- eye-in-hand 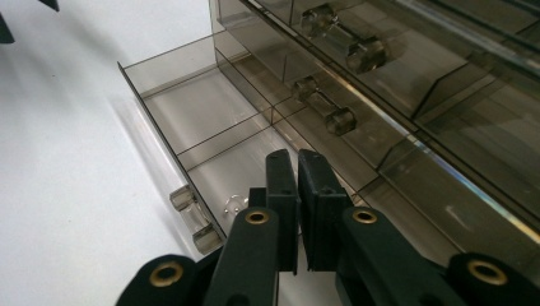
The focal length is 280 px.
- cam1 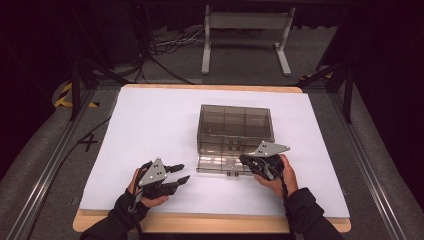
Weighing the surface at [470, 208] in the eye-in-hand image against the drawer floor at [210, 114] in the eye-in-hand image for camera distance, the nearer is the surface at [470, 208] in the eye-in-hand image.
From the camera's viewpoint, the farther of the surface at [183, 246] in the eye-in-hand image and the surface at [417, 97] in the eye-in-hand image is the surface at [183, 246] in the eye-in-hand image.
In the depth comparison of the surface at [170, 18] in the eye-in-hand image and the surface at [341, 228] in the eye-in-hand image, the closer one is the surface at [341, 228] in the eye-in-hand image.
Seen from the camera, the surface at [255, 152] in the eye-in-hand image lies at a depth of 173 millimeters.
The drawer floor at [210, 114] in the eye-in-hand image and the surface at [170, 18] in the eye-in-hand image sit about 136 millimeters from each other.
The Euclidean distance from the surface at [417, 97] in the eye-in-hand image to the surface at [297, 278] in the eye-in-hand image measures 95 millimeters.
